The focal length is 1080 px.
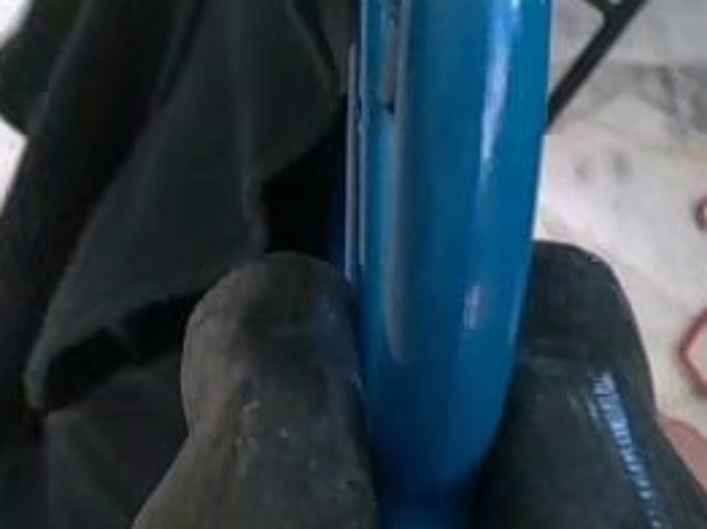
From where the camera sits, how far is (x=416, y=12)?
67mm

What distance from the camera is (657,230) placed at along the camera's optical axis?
1.125 metres

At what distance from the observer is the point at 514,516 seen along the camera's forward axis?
65 mm

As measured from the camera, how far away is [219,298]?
0.276 feet

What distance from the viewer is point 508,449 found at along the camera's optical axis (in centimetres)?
6.8

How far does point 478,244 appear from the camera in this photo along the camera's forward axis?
0.065 m

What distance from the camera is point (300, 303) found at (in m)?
0.079

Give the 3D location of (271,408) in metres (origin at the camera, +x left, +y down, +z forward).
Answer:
(0.005, 0.009, 0.068)

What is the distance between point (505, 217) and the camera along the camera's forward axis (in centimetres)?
6.5

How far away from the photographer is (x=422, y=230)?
66mm

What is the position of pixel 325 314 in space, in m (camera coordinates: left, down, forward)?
(0.002, 0.004, 0.078)
